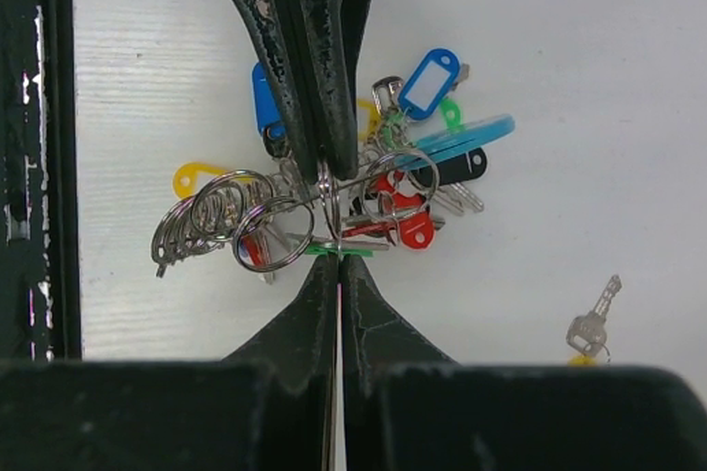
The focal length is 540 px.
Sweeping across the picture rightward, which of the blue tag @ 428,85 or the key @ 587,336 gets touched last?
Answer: The key
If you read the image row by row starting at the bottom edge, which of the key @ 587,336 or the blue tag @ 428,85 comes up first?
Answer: The key
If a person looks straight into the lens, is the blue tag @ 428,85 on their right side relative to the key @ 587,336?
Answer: Yes
